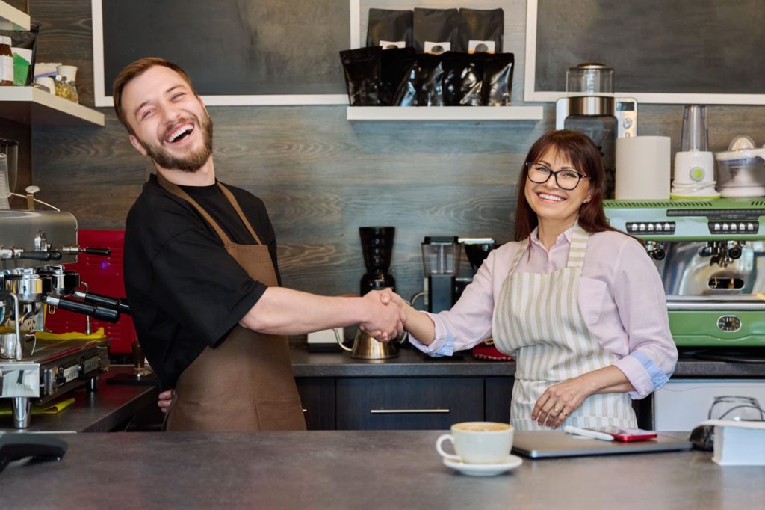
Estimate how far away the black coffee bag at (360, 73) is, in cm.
317.8
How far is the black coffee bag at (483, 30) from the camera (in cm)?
331.1
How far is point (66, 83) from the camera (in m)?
3.15
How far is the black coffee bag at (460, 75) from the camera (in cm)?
318.2
